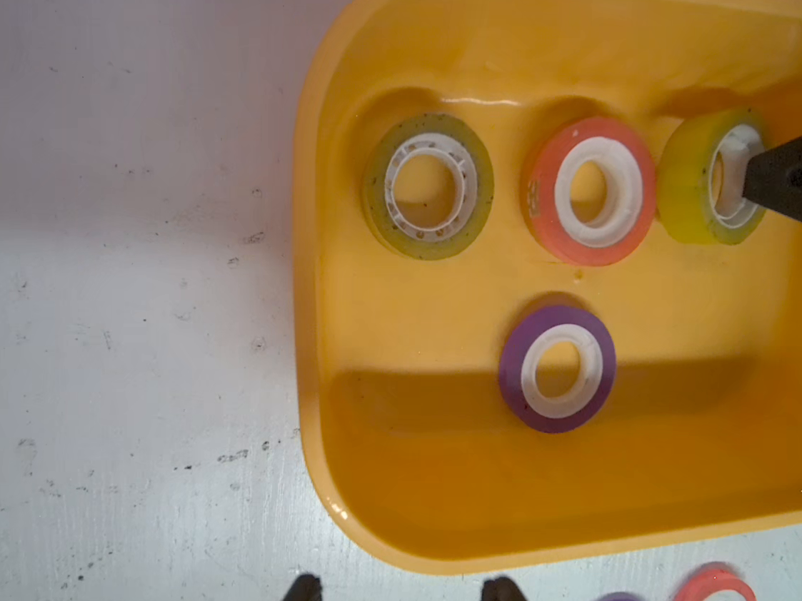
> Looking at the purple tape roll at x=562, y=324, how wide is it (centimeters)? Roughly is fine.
5 cm
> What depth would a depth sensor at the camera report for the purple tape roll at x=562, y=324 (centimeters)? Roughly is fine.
21 cm
